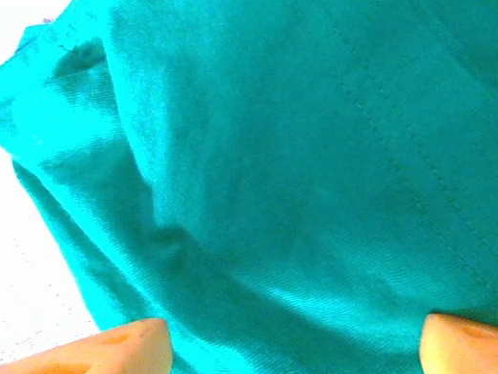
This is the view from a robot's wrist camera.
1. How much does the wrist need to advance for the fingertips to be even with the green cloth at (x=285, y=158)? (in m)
0.03 meters forward.
